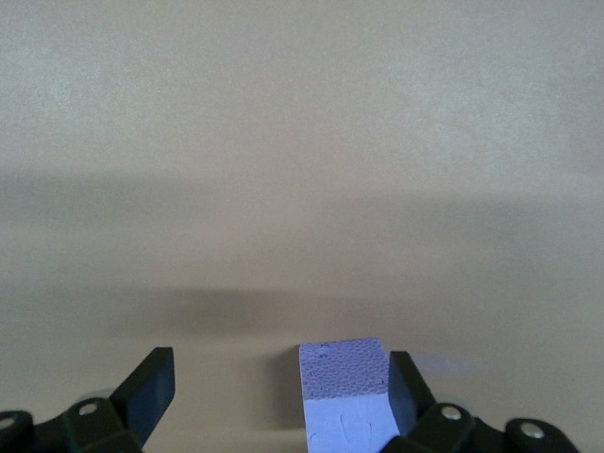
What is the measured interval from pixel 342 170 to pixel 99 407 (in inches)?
7.11

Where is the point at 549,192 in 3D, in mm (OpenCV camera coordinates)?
(168, -26, 249)

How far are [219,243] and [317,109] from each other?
0.108m

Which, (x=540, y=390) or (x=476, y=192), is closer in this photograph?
(x=476, y=192)

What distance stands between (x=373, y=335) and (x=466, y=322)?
70 millimetres

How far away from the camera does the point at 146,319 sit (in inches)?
9.97

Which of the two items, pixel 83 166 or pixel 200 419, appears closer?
pixel 83 166

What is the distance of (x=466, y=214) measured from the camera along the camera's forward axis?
249mm

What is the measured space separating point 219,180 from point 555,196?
22.8cm

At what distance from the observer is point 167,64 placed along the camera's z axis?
0.716ft

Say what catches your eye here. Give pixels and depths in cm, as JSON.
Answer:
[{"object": "block", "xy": [344, 396], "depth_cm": 20.9}]

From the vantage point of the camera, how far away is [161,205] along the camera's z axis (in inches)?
9.31

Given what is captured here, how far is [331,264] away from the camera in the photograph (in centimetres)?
25.2

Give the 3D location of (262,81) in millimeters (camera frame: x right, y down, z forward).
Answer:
(-26, -91, 223)

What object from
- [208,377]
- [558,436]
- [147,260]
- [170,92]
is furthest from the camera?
[208,377]

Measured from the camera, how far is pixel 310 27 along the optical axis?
8.59 inches

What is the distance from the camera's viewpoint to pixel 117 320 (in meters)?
0.252

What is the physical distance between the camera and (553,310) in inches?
10.59
